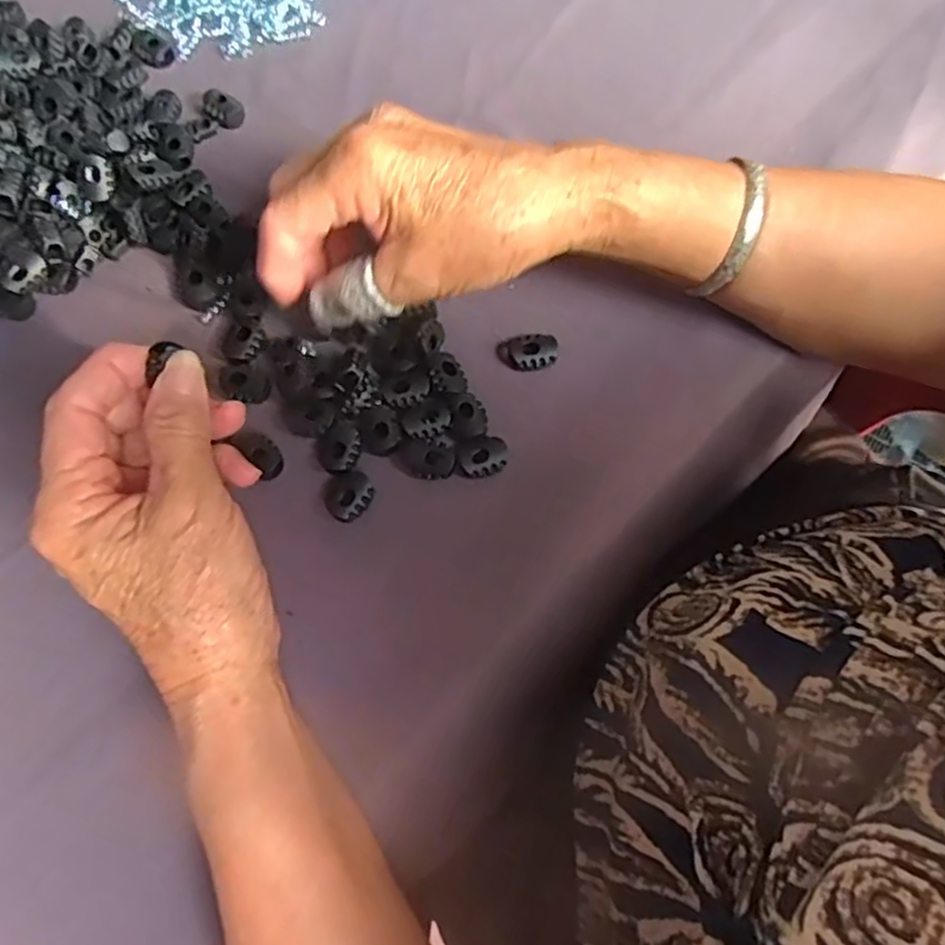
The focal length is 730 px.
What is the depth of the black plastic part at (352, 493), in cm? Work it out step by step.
Edges: (349, 470), (349, 522)
Actual size ≈ 2.3 cm
Size in pixels = 522 − 470 = 52 px
Depth = focal length × actual size / size in pixels = 730 × 2.3 / 52 = 32.3 cm
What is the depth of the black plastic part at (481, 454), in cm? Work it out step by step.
Edges: (456, 456), (507, 456)
Actual size ≈ 2.3 cm
Size in pixels = 507 − 456 = 51 px
Depth = focal length × actual size / size in pixels = 730 × 2.3 / 51 = 32.9 cm
